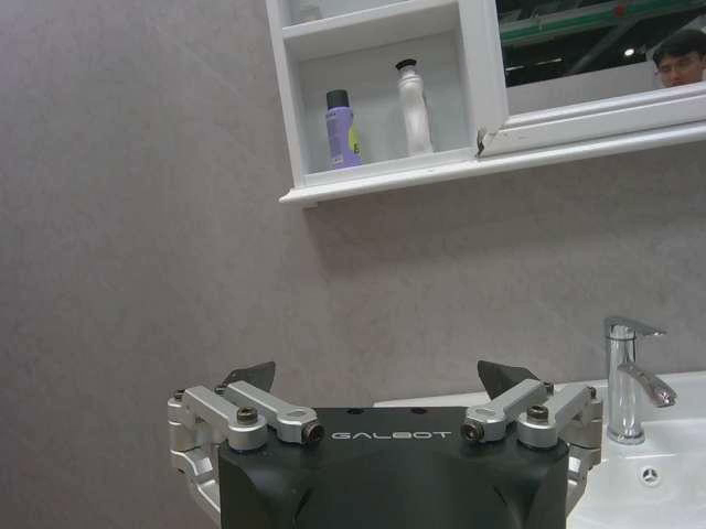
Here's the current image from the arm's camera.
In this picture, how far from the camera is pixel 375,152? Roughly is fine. 74 centimetres
